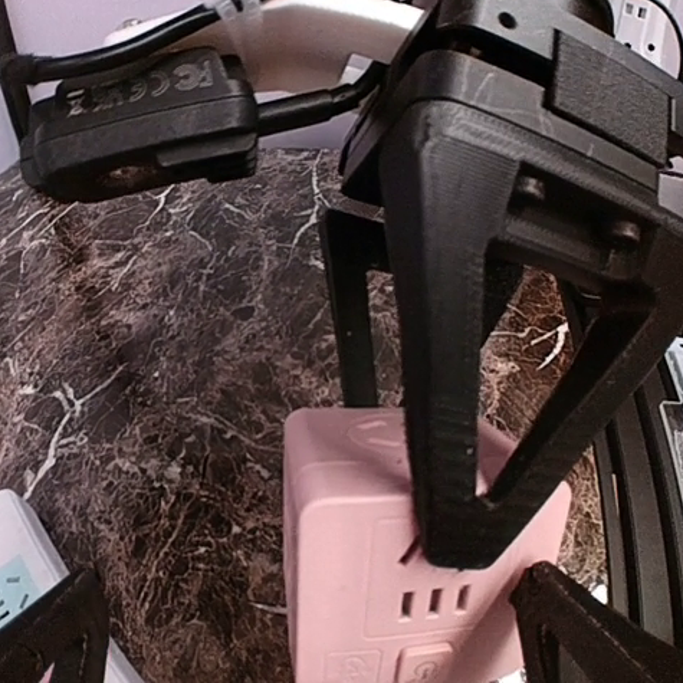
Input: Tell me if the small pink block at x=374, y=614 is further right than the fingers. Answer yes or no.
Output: yes
